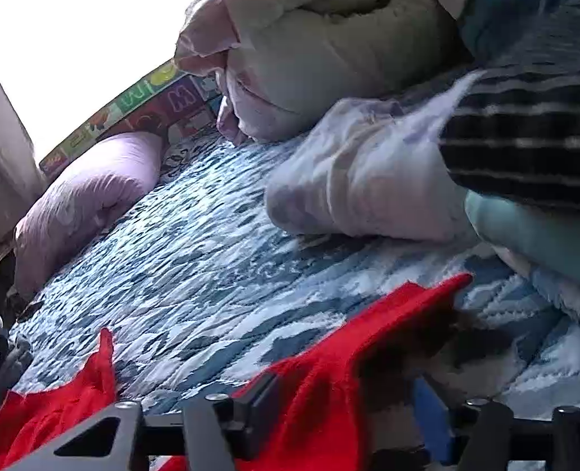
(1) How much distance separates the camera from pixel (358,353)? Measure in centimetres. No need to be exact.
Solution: 17 cm
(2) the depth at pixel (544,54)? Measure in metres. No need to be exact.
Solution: 0.13 m
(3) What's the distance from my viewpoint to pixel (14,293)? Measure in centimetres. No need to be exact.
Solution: 162 cm
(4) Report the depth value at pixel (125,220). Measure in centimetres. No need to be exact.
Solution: 123 cm
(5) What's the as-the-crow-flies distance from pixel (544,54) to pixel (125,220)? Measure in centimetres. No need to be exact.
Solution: 125 cm
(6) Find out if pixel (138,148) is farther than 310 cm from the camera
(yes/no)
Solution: no
